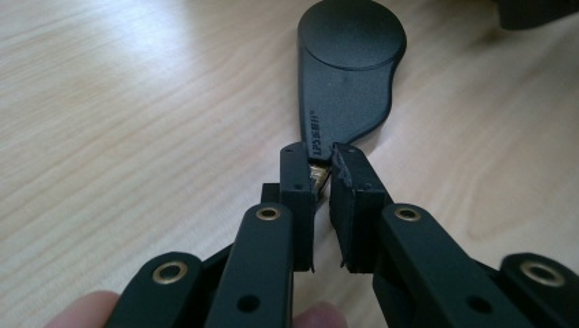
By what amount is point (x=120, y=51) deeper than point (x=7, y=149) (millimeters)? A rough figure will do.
28 millimetres
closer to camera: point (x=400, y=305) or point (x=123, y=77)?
Point (x=400, y=305)
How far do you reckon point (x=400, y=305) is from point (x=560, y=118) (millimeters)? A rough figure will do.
130 millimetres
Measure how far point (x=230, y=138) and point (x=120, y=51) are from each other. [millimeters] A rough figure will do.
80 millimetres
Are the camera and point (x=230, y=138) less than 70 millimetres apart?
No
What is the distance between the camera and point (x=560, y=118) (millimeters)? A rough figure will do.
131 millimetres
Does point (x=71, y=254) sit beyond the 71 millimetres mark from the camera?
Yes
